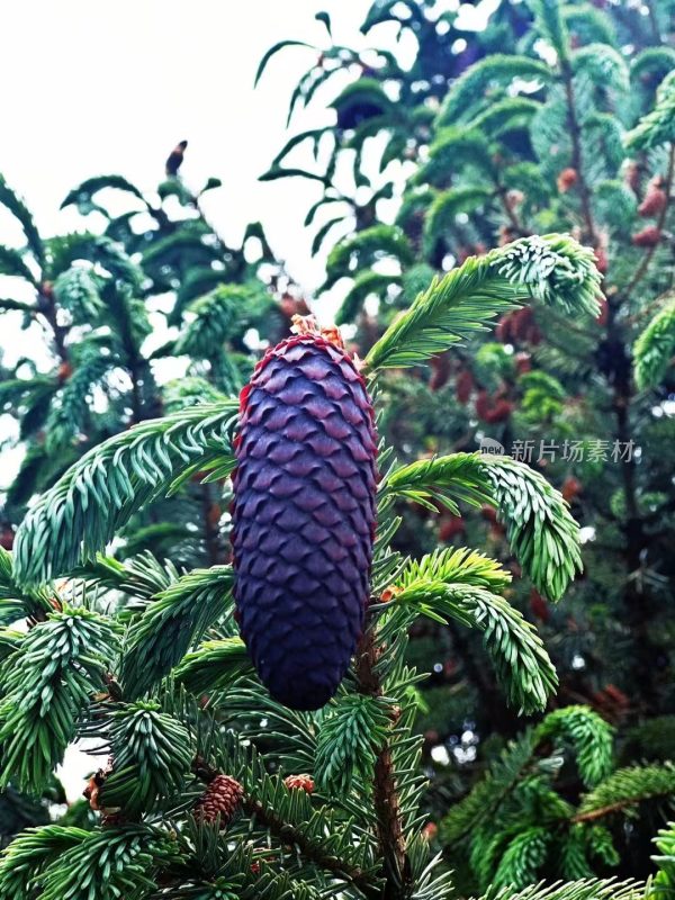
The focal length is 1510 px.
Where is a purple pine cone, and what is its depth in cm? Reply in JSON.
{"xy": [303, 519], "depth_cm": 32.4}
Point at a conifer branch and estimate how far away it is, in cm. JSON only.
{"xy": [488, 297], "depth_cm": 38.3}
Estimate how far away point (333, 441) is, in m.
0.33
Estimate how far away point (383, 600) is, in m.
0.37
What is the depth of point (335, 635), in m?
0.32
